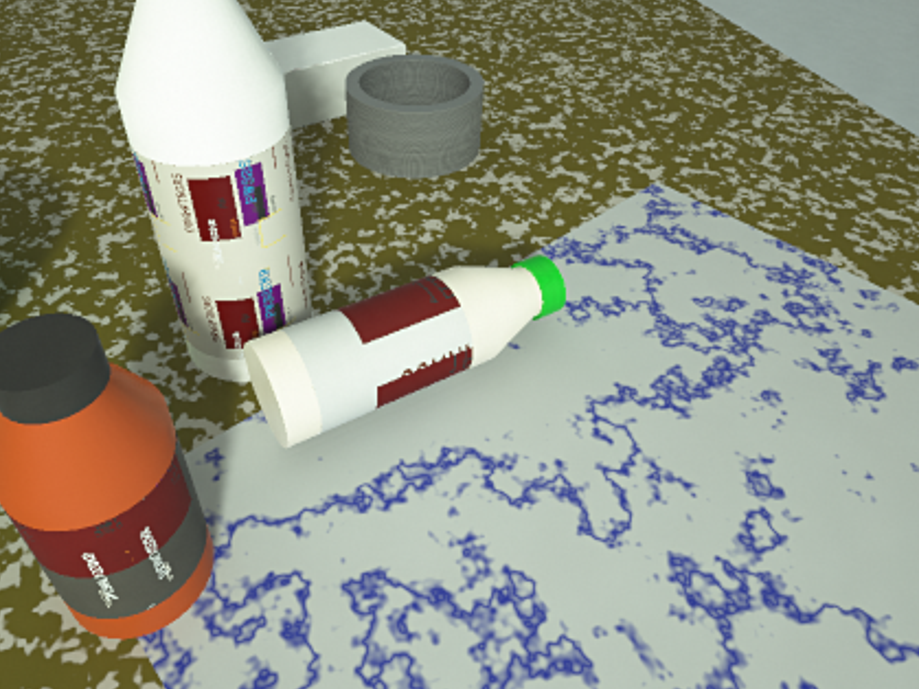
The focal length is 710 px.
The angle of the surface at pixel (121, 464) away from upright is 30°.
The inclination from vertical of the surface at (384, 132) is 0°.
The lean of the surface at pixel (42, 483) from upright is 30°.
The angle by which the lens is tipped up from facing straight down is 46°.
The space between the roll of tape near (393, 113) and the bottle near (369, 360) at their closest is 13.9 centimetres.
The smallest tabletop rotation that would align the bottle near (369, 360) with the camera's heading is 55°.
